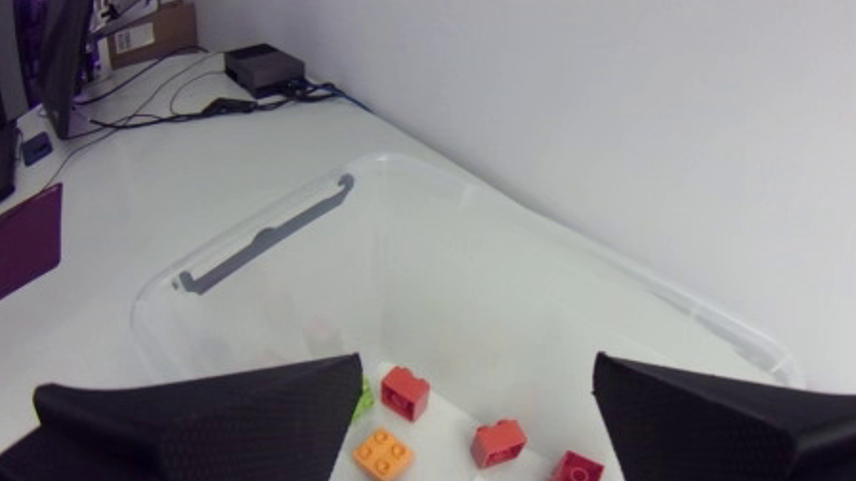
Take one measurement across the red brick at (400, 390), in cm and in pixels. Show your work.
True size ≈ 3.9 cm
Opposite edges: (380, 377), (425, 407)
Size in pixels = √((425 - 380)² + (407 - 377)²) = 54 px
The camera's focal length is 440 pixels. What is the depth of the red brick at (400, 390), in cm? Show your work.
Distance = focal length × true size / size in pixels = 440 × 3.9 / 54 = 31.8 cm
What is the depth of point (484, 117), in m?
0.572
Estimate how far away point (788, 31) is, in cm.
27.1
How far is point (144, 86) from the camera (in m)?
0.771
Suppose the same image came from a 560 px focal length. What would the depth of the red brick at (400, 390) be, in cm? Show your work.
Distance = focal length × true size / size in pixels = 560 × 3.9 / 54 = 40.4 cm
